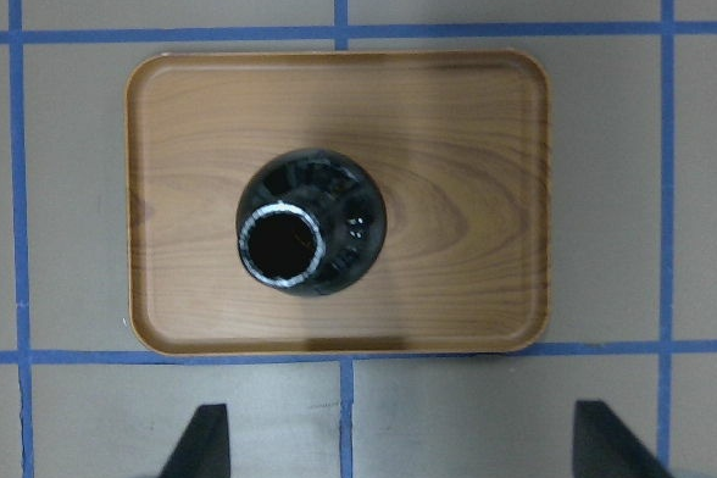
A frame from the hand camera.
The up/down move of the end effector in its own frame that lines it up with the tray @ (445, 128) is 0.092 m up.
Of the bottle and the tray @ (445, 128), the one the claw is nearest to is the bottle.
